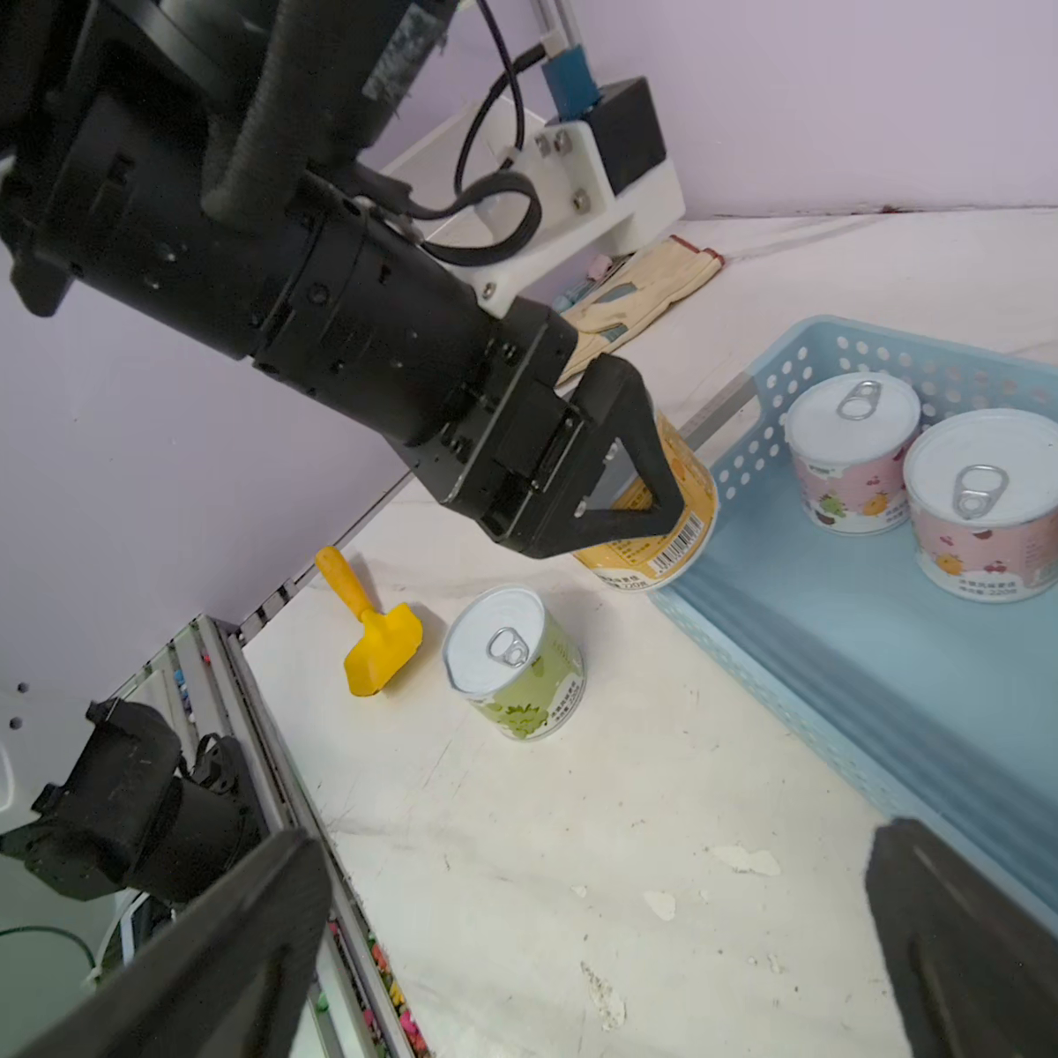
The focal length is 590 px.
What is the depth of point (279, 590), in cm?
67.6
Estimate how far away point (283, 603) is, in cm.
65.2
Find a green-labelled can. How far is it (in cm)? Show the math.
Position in the image: (510, 651)
Edge pixels: (465, 610), (569, 715)
Span in pixels = √((569 − 465)² + (715 − 610)²) = 148 px
True span ≈ 9.3 cm
Depth = focal length × true span ÷ span in pixels = 590 × 9.3 ÷ 148 = 37.1 cm
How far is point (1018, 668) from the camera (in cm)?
29.4
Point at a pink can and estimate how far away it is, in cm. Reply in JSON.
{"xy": [992, 465], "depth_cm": 29.9}
